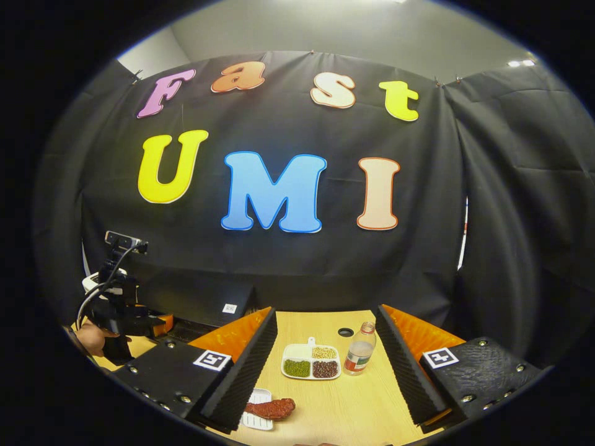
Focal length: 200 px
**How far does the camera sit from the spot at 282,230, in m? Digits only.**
0.656

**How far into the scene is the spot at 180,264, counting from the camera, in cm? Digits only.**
63.7

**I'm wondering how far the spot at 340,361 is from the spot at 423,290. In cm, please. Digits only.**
48.6

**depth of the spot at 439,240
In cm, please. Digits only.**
63.8

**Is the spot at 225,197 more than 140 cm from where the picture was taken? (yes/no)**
no

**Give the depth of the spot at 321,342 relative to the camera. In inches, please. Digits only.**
19.6

